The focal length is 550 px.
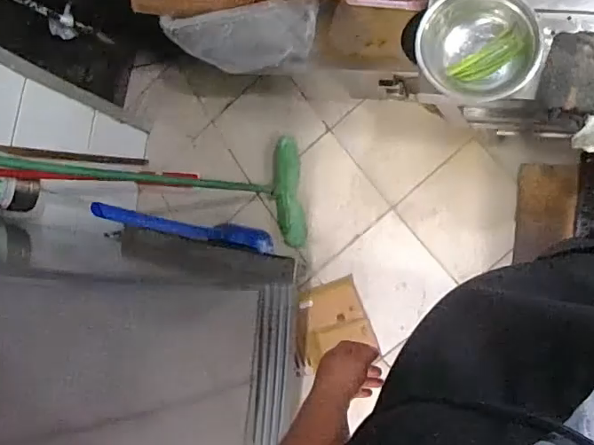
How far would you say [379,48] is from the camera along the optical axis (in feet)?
4.040

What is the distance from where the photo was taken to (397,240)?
144.1cm

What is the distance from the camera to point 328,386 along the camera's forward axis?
0.672 meters

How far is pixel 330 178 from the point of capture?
5.140 ft

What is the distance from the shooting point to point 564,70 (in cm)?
61.6

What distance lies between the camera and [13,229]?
4.165 feet

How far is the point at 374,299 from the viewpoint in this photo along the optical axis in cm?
144.5

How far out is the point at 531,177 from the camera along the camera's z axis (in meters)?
1.318

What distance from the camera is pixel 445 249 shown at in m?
1.381
